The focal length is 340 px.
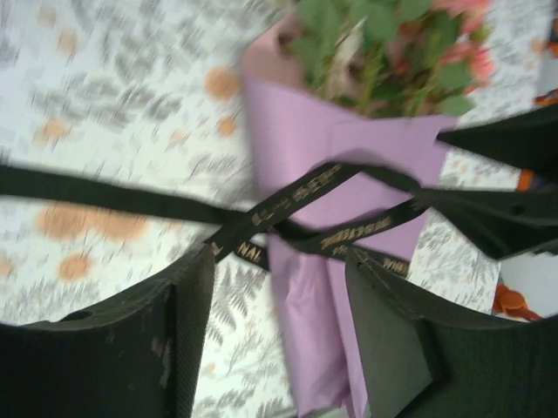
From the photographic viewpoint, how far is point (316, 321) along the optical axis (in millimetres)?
382

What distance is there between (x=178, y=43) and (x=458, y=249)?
55.2cm

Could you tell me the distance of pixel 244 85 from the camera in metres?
0.294

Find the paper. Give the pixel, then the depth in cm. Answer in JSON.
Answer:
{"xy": [349, 147], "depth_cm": 33.4}

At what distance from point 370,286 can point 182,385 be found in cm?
6.5

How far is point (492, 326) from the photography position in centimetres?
6.2

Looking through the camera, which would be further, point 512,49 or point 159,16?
point 512,49

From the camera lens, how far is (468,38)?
0.436 metres

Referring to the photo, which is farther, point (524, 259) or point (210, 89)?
point (524, 259)

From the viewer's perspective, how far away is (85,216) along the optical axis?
0.268 m

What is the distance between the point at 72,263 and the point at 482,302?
73.5cm

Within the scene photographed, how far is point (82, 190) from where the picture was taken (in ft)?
0.863

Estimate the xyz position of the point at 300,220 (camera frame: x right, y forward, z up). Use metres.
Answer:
(0.023, 0.323, -0.010)

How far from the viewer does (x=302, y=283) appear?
0.357 metres

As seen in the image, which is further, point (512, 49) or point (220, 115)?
point (512, 49)

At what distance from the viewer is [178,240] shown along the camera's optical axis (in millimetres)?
313

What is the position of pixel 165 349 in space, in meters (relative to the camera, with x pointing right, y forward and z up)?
(-0.029, 0.088, -0.036)

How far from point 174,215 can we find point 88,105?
11.1cm
